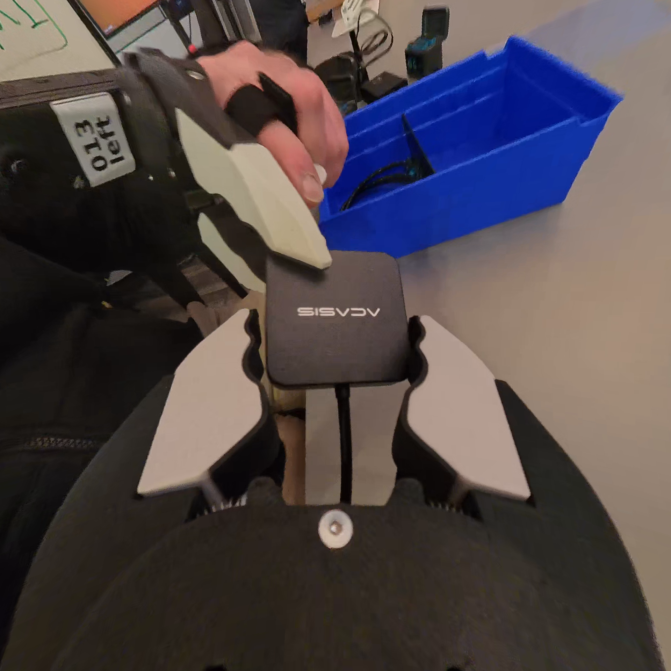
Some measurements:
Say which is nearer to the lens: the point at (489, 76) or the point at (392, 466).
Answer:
point at (392, 466)
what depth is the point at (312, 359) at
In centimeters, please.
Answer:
10.6
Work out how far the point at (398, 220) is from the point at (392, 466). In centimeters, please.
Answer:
25.4
